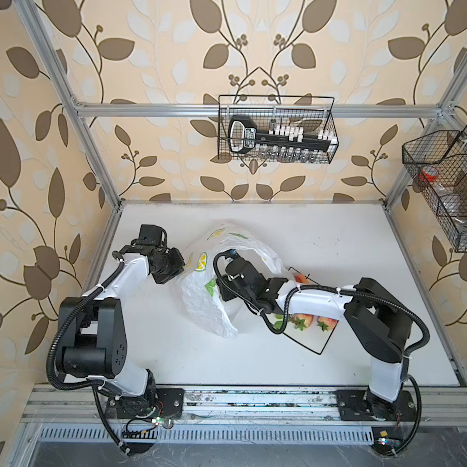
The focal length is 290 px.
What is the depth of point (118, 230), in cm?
115.3
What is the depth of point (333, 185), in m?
1.203
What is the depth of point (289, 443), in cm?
70.1
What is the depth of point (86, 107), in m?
0.940
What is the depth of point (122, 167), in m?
1.134
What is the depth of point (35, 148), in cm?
79.0
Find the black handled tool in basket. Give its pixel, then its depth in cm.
(244, 137), 86.2 cm
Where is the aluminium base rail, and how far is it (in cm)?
(211, 415), 73.8 cm
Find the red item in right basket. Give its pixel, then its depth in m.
(429, 173), 0.895 m
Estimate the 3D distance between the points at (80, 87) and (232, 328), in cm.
86.6
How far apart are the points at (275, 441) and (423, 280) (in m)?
0.760
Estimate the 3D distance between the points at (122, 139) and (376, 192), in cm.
104.7
